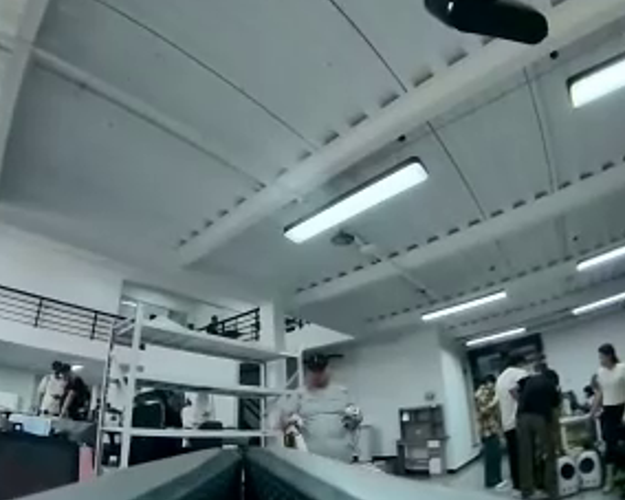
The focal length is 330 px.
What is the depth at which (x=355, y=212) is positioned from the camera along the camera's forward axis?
2.52m

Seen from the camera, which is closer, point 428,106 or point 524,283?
point 428,106

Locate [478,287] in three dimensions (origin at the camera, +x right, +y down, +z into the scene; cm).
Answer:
(259.8, 54.0, 508.8)

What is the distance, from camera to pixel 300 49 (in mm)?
1760

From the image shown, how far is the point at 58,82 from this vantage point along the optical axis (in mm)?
1564

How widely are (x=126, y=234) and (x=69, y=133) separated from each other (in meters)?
1.33

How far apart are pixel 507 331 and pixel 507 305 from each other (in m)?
0.52

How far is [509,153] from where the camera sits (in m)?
2.65

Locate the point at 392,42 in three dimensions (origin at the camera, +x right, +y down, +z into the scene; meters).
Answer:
(0.489, -1.170, 1.785)

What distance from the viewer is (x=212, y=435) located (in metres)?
2.49

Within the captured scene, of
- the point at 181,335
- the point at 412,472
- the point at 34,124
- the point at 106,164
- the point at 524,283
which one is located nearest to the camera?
the point at 34,124

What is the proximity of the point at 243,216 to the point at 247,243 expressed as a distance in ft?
2.28

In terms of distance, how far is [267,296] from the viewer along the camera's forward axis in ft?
14.28

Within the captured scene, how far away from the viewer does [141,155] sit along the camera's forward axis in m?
2.23

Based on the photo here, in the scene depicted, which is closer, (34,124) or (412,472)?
(34,124)

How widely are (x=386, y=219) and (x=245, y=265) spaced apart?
66.46 inches

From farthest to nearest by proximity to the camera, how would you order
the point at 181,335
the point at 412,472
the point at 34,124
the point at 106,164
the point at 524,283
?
the point at 412,472 > the point at 524,283 > the point at 181,335 > the point at 106,164 > the point at 34,124

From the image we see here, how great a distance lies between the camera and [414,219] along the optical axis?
11.117ft

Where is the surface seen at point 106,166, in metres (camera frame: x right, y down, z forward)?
(-1.563, -0.693, 2.241)

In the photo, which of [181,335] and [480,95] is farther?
[181,335]

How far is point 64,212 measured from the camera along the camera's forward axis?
254.3 centimetres

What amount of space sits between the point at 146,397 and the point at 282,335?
6.770 ft

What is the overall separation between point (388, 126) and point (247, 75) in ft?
3.04
